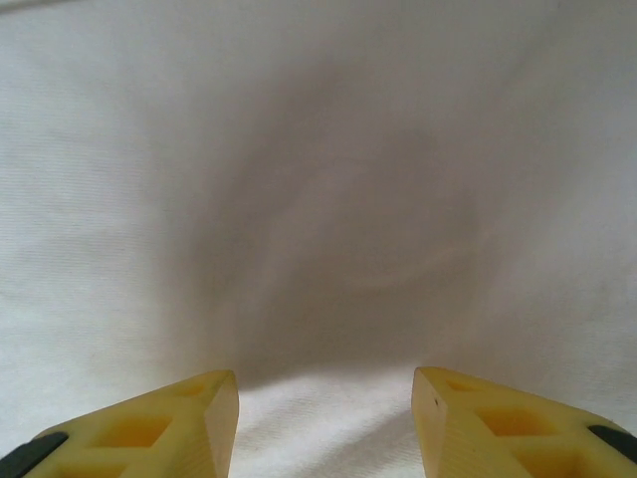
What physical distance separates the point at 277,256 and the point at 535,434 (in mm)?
63

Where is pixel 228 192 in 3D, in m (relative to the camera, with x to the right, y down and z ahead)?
(-0.022, -0.011, 0.090)

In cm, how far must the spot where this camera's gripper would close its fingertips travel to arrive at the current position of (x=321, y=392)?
1.2

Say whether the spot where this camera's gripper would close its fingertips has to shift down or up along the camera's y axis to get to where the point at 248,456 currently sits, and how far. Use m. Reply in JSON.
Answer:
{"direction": "down", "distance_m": 0.026}

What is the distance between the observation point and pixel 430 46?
82mm

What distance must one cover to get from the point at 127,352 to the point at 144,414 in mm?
35

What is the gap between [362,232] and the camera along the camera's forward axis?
0.092 m

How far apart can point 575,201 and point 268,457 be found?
0.344ft

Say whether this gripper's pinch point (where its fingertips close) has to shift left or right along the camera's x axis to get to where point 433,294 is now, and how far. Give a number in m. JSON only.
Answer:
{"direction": "right", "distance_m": 0.027}

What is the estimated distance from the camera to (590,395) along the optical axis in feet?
0.349

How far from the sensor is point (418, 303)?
0.318ft

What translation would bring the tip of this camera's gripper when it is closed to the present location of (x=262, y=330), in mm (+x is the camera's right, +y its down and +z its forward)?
(-16, -12, 6)

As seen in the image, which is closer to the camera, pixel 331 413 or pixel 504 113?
pixel 504 113

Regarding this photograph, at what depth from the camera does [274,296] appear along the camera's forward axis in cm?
9.7

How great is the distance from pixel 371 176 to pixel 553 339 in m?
0.065

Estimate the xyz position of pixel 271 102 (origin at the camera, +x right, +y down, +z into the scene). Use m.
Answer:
(-0.011, -0.030, 0.084)

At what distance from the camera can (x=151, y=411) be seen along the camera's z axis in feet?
0.233

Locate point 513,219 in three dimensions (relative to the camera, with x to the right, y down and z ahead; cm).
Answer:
(4.6, -0.5, 9.2)

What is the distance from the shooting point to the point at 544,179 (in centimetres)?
9.0

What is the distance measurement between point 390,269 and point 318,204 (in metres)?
0.024

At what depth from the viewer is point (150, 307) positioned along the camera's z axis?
98mm

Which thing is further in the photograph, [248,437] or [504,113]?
[248,437]

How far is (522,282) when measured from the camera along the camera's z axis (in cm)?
9.6

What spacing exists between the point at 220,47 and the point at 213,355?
2.91 inches
